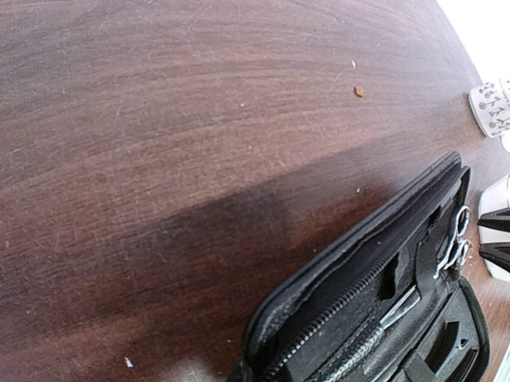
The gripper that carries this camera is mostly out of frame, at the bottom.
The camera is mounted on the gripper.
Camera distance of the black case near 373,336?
The depth is 0.139 metres.
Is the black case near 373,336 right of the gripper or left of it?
That's right.
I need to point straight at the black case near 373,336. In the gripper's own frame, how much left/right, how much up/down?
Shift 0.060 metres right and 0.025 metres down.
